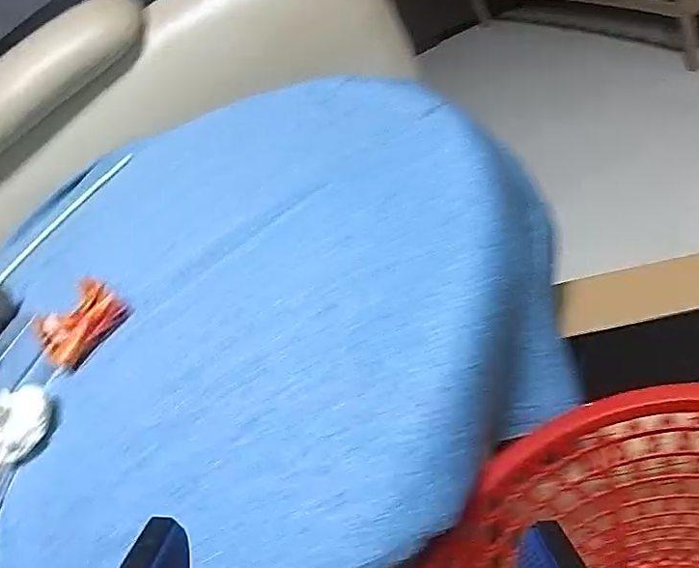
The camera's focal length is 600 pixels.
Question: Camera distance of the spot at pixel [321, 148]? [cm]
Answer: 50 centimeters

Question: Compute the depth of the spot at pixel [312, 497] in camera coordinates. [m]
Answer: 0.23 meters

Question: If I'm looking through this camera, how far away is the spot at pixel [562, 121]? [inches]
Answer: 64 inches

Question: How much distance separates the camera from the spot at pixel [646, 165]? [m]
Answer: 1.32 meters

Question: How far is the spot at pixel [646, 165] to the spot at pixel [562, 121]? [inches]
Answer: 15 inches

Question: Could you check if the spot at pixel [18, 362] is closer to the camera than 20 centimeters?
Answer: no

